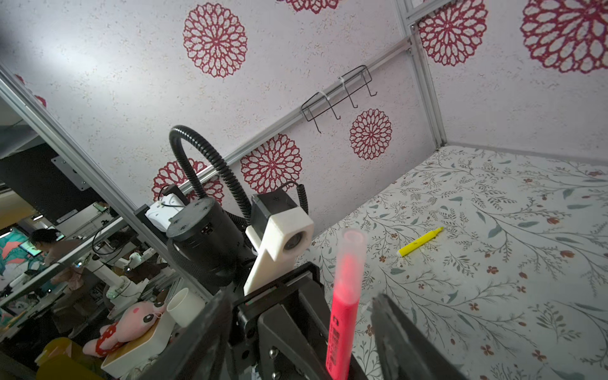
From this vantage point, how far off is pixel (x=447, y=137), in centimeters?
81.0cm
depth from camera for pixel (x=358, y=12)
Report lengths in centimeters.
65.7cm
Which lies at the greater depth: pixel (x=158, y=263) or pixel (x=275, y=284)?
Pixel (x=158, y=263)
